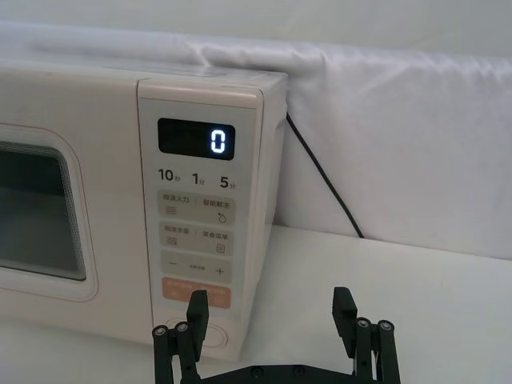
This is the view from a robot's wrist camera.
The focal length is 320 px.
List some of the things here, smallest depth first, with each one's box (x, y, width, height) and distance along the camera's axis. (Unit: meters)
white microwave oven: [0, 58, 286, 301], 0.236 m
white cloth: [0, 23, 512, 236], 0.464 m

